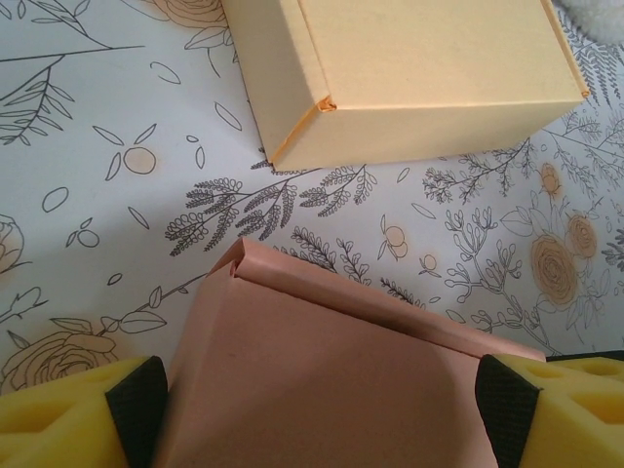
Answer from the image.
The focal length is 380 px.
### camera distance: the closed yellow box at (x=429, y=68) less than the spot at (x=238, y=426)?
No.

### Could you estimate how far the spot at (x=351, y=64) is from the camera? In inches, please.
4.4

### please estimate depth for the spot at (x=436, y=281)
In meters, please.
0.162

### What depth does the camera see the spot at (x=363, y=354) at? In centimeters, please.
8.8

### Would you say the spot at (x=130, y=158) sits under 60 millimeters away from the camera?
No.

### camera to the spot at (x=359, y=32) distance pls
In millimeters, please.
118

